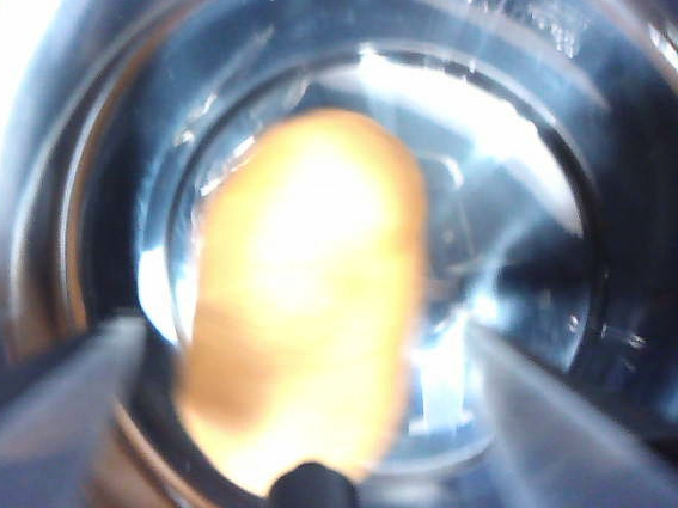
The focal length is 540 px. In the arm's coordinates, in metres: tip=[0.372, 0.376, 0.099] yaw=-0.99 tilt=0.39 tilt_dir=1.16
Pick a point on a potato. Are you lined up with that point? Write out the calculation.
Potato: at (303, 293)
Spot straight below the gripper: (304, 323)
Error right in the picture ≈ 0.003 m
Error up in the picture ≈ 0.011 m
Picture right, in the arm's axes = (cos(yaw), sin(yaw)) = (cos(-0.99), sin(-0.99)) = (0.549, -0.836)
Picture up, in the arm's axes = (-sin(yaw), cos(yaw)) = (0.836, 0.549)
Move = error right × picture right + error up × picture up = 0.003 × (0.549, -0.836) + 0.011 × (0.836, 0.549) = (0.011, 0.004) m
Target = tip + move = (0.372, 0.376) + (0.011, 0.004) = (0.383, 0.380) m
Distance to move = √(0.011² + 0.004²) = 0.012 m
Lined up (within 0.02 m)? 0.012 < 0.02, so yes
